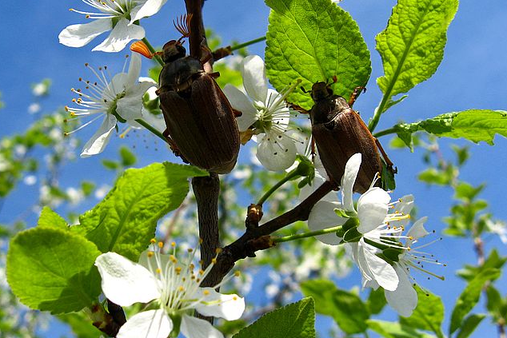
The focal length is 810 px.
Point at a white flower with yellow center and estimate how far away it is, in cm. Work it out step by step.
Position in the image: (375, 237)
Endpoints: (341, 180), (417, 301)
Apparent size = √((417 − 341)² + (301 − 180)²) = 143 px
True size ≈ 2.7 cm
Distance from the camera = focal length × true size ÷ apparent size = 810 × 2.7 ÷ 143 = 15.3 cm
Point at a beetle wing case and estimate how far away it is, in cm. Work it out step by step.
Position in the image: (202, 124)
Endpoints: (185, 80), (225, 172)
Apparent size = √((225 − 185)² + (172 − 80)²) = 100 px
True size ≈ 1.8 cm
Distance from the camera = focal length × true size ÷ apparent size = 810 × 1.8 ÷ 100 = 14.6 cm
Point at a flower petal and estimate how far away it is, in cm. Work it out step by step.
Position in the image: (125, 280)
Endpoints: (95, 260), (155, 298)
Apparent size = √((155 − 95)² + (298 − 260)²) = 71 px
True size ≈ 1.2 cm
Distance from the camera = focal length × true size ÷ apparent size = 810 × 1.2 ÷ 71 = 13.7 cm
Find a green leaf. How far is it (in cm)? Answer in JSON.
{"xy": [418, 31], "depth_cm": 15.7}
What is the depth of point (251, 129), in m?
0.159
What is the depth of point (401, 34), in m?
0.158
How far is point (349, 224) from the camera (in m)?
0.148
